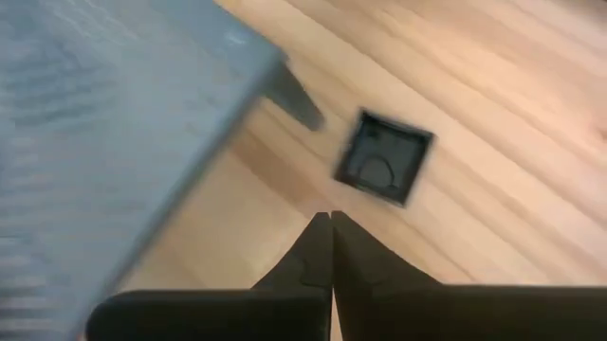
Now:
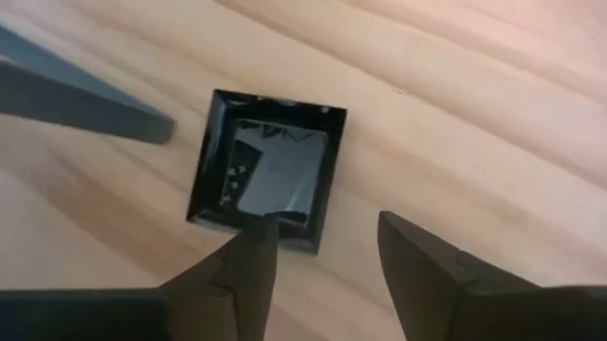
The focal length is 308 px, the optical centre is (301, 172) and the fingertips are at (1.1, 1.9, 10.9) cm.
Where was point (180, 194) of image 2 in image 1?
[324, 164]
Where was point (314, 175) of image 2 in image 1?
[406, 167]
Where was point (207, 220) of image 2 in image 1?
[341, 181]
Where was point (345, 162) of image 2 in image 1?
[426, 163]
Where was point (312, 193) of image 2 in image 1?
[402, 176]
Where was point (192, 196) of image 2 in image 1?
[335, 168]
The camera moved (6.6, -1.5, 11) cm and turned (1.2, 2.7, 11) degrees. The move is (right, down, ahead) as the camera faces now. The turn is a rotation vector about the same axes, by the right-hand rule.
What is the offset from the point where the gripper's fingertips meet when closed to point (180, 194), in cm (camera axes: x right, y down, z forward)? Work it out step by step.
Match in image 1: (324, 164)
Lens distortion: small
Corrected for the turn = (324, 164) rotated by (-1.2, -2.7, -11) degrees = (308, 168)
Disparity in x = 308 - 180 = 128 px
Pixels from centre = 308 - 301 = 7 px
Depth = (focal length * move right - pixels from centre * move ahead) / disparity = (308 * 6.6 - 7 * 11) / 128 = (2032.8 - 77) / 128 = 1955.8 / 128 = 15.3 cm
Right of the camera = (x - centre x) * depth / focal length = (180 - 301) * 15.3 / 308 = -6.0 cm
Down from the camera = (y - centre y) * depth / focal length = (194 - 172) * 15.3 / 308 = 1.1 cm
Offset = (right, down, depth) - fingertips = (-6.0, 1.1, 15.3) - (1.1, 1.9, 10.9) = (-7.1, -0.8, 4.4) cm
Is that point where the fingertips would close? no
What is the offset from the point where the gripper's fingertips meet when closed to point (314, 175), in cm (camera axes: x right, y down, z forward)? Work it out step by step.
Match in image 1: (406, 167)
Lens distortion: small
Corrected for the turn = (406, 167) rotated by (-1.2, -2.7, -11) degrees = (388, 155)
Disparity in x = 388 - 314 = 74 px
Pixels from centre = 388 - 301 = 87 px
Depth = (focal length * move right - pixels from centre * move ahead) / disparity = (308 * 6.6 - 87 * 11) / 74 = (2032.8 - 957) / 74 = 1075.8 / 74 = 14.5 cm
Right of the camera = (x - centre x) * depth / focal length = (314 - 301) * 14.5 / 308 = 0.6 cm
Down from the camera = (y - centre y) * depth / focal length = (175 - 172) * 14.5 / 308 = 0.1 cm
Offset = (right, down, depth) - fingertips = (0.6, 0.1, 14.5) - (1.1, 1.9, 10.9) = (-0.5, -1.8, 3.6) cm
Is that point where the fingertips would close? no
